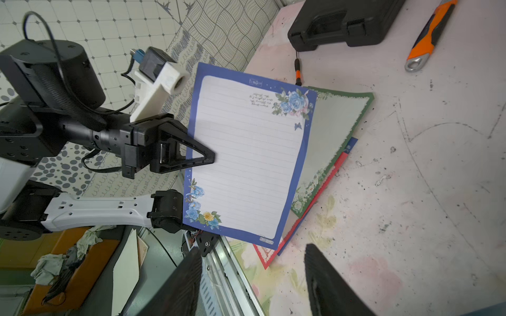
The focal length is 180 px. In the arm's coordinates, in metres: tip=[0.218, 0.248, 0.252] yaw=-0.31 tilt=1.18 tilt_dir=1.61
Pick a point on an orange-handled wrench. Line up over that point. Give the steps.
Orange-handled wrench: at (427, 38)
Going straight down, the gripper lands at: (359, 273)
Offset right in the image ≈ 0.198 m
Offset up in the image ≈ 0.297 m
Image right, in the arm's axes = (cos(yaw), sin(yaw)) = (cos(-0.31), sin(-0.31)) = (0.952, -0.305)
Image up, in the arm's axes = (-sin(yaw), cos(yaw)) = (0.305, 0.952)
Move = offset right * image right + offset up * image up = 0.198 * (0.952, -0.305) + 0.297 * (0.305, 0.952) = (0.279, 0.222) m
Goal = tip + move = (0.218, 0.248) + (0.279, 0.222) = (0.497, 0.470) m
Length of the move = sqrt(0.279^2 + 0.222^2) = 0.357 m
Already lined up (within 0.02 m)? 0.357 >= 0.02, so no
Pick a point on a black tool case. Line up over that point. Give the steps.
Black tool case: at (342, 21)
Going straight down, the gripper lands at: (359, 273)
Offset right in the image ≈ 0.108 m (measured in the arm's xy plane; from this camera angle, the point appears left of the landing spot)
Offset up in the image ≈ 0.402 m
Image right, in the arm's axes = (cos(yaw), sin(yaw)) = (cos(-0.31), sin(-0.31)) = (0.952, -0.305)
Image up, in the arm's axes = (-sin(yaw), cos(yaw)) = (0.305, 0.952)
Move = offset right * image right + offset up * image up = 0.108 * (0.952, -0.305) + 0.402 * (0.305, 0.952) = (0.225, 0.350) m
Goal = tip + move = (0.218, 0.248) + (0.225, 0.350) = (0.443, 0.598) m
Length of the move = sqrt(0.225^2 + 0.350^2) = 0.416 m
Already lined up (within 0.02 m)? 0.416 >= 0.02, so no
